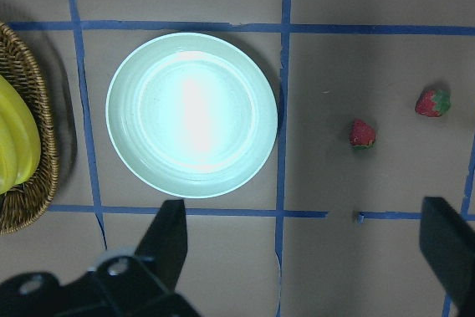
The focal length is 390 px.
**How wide must the gripper open to fit around the pale mint plate located at <192, 108>?**
19.6 centimeters, roughly.

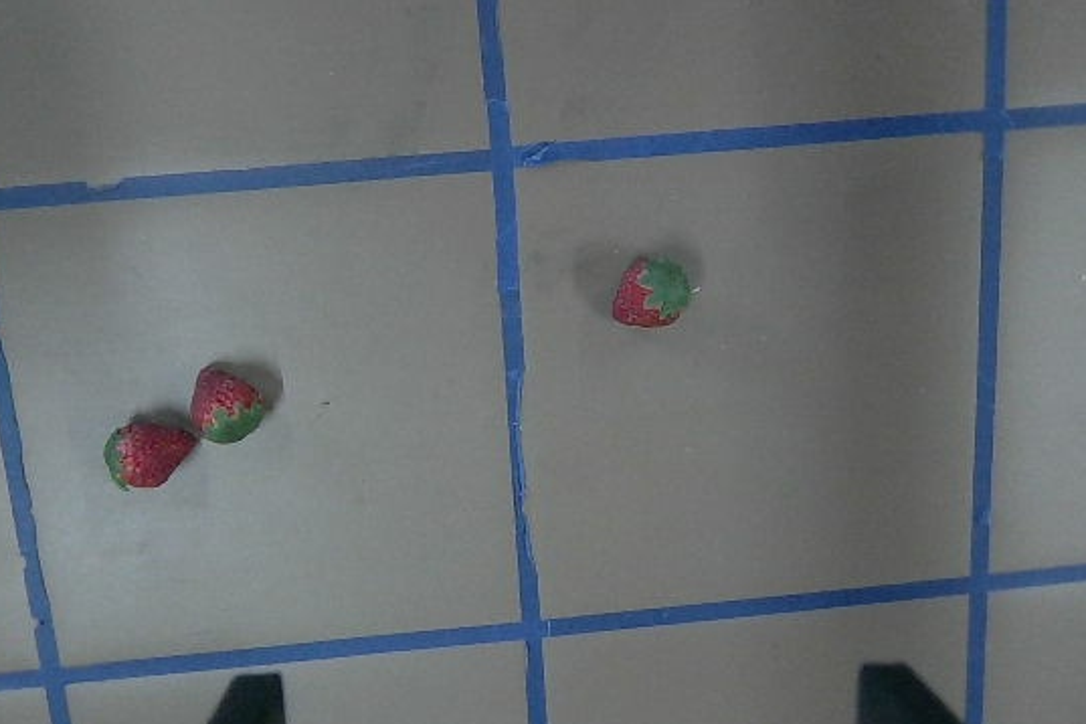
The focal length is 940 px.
**How wide must the gripper open to fit around the strawberry located at <142, 451>?**
3.4 centimeters, roughly.

